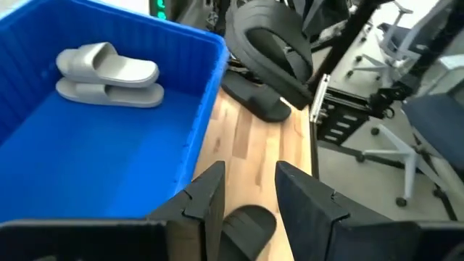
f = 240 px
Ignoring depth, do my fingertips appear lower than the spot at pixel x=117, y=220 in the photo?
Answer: No.
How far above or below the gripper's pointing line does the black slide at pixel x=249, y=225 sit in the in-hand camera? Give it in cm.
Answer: Down by 27.4 centimeters.
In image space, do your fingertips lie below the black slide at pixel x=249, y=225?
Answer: No.
